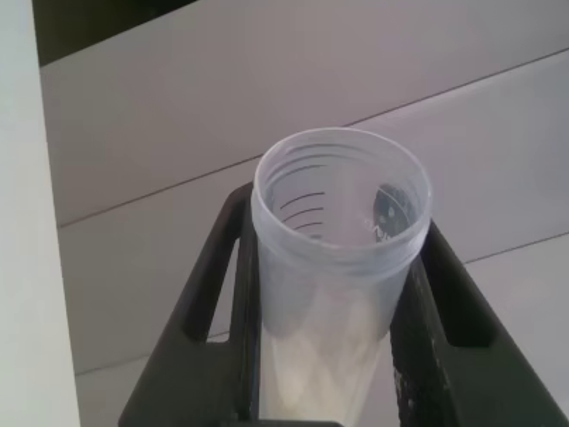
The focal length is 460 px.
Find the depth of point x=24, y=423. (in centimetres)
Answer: 28.6
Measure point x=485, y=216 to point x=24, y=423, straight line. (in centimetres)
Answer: 98.8
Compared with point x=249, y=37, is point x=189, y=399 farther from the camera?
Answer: No.
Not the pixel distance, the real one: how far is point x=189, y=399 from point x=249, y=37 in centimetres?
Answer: 114.3
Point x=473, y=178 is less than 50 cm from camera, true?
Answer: No.
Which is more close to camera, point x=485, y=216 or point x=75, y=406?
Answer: point x=75, y=406
